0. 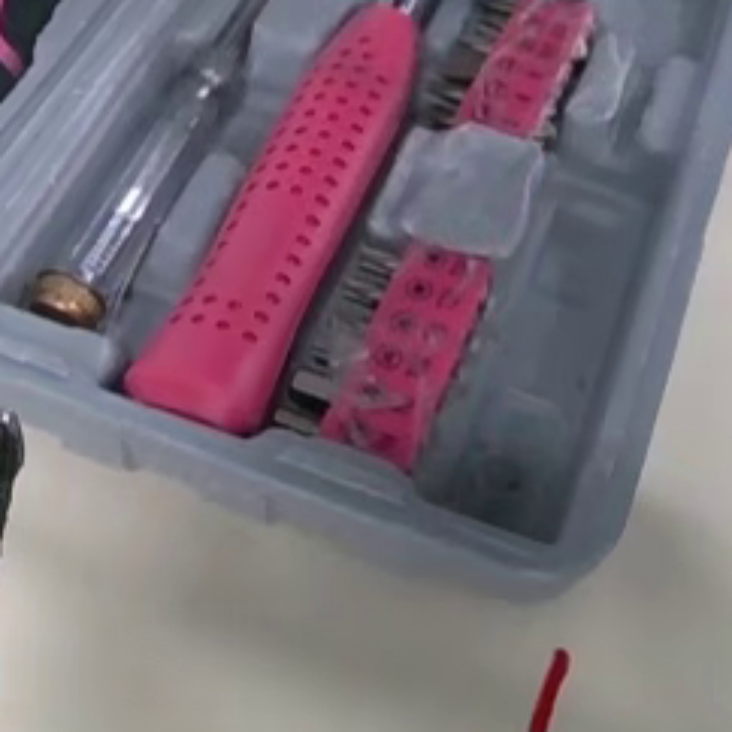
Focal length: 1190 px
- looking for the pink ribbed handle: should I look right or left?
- left
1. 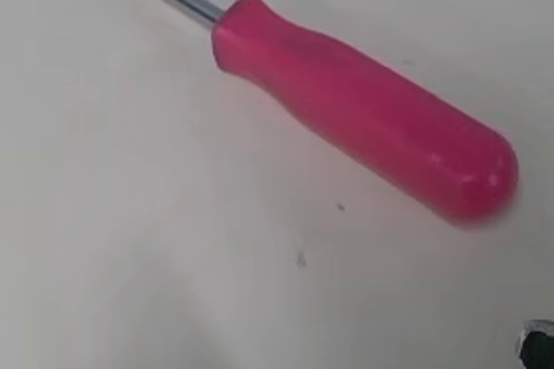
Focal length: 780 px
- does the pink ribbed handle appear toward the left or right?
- right
